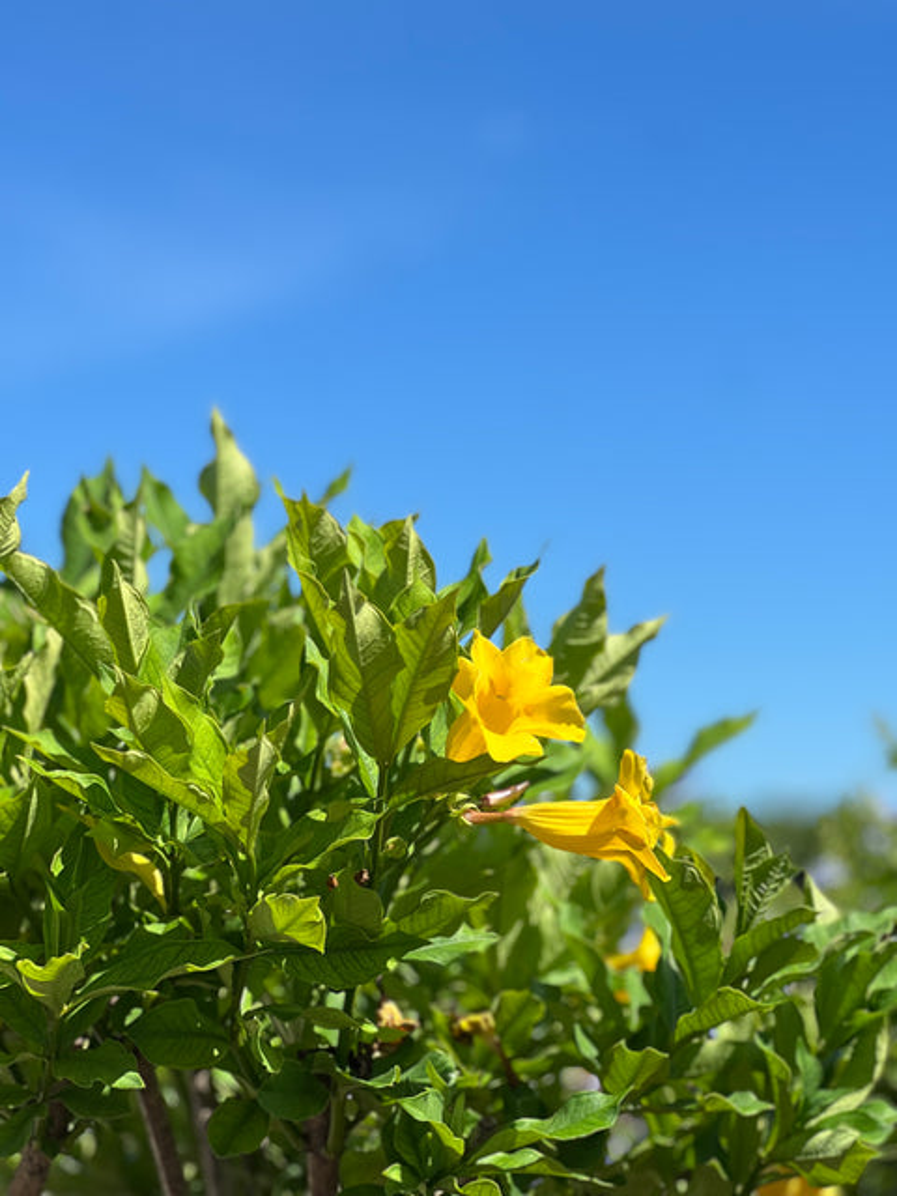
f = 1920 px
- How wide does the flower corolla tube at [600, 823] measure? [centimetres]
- I'd estimate 3.8 cm.
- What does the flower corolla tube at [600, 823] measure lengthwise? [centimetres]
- About 6.8 cm, I think.
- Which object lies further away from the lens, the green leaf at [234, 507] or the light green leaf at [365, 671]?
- The farther one is the green leaf.
